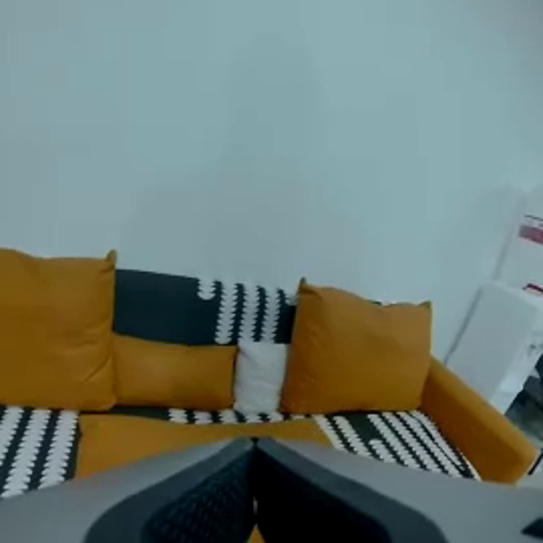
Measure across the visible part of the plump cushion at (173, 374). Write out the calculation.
True size ≈ 16.1 cm
Edge pixels: (172, 407), (175, 345)
Size in the image = sqrt((175 - 172)^2 + (407 - 345)^2) = 62 px
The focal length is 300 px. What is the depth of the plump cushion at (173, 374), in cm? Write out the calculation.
Depth = focal length * true size / size in the image = 300 * 16.1 / 62 = 77.9 cm
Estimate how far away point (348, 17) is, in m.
0.679
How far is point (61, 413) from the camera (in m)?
0.613
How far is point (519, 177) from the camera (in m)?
1.037
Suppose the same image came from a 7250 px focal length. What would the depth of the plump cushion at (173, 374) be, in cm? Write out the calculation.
Depth = focal length * true size / size in the image = 7250 * 16.1 / 62 = 1882.7 cm
